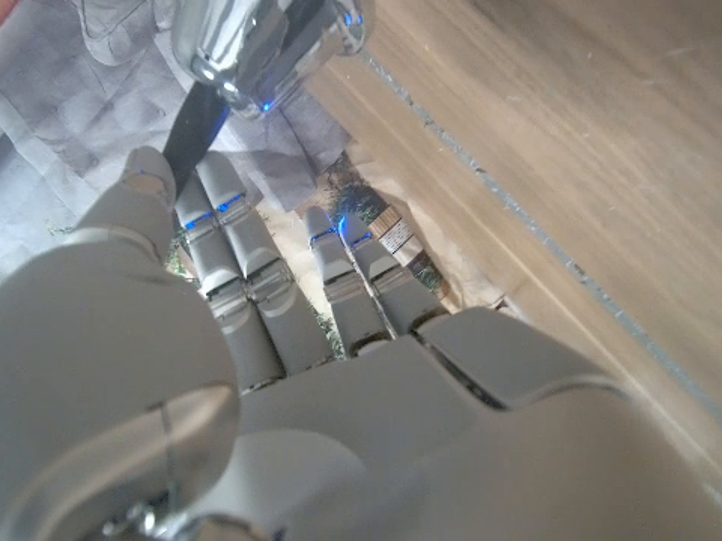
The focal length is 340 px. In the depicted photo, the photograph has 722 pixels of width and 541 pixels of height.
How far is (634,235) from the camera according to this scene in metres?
0.225

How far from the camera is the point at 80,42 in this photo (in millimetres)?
541

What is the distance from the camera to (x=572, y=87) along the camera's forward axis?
0.572 feet

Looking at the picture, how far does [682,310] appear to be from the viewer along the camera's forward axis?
24.8 cm

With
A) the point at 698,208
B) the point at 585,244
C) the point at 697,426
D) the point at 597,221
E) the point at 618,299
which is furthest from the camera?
the point at 697,426

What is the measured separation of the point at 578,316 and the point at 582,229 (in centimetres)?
17.4

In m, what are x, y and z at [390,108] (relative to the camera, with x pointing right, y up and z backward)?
(0.026, 0.151, -0.354)

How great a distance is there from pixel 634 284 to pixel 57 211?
0.833 meters

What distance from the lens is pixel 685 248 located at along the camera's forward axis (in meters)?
0.203

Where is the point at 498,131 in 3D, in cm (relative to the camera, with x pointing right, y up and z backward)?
(8.9, 8.6, -24.5)

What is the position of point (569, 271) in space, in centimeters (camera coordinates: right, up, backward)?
(17.9, -0.1, -32.9)

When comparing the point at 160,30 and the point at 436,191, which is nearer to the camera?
the point at 436,191

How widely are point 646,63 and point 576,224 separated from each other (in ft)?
0.437

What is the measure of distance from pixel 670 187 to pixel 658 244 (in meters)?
0.050

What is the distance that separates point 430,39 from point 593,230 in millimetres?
158

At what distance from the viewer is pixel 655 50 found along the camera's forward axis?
0.451ft

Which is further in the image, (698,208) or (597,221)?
(597,221)

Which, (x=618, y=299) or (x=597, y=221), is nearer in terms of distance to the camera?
(x=597, y=221)

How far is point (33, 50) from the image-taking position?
53.8 centimetres

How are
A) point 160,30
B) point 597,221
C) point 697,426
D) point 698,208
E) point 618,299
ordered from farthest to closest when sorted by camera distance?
point 160,30 > point 697,426 > point 618,299 > point 597,221 > point 698,208

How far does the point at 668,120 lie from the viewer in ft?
0.508

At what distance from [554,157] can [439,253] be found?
0.361 metres

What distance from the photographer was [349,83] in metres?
0.386
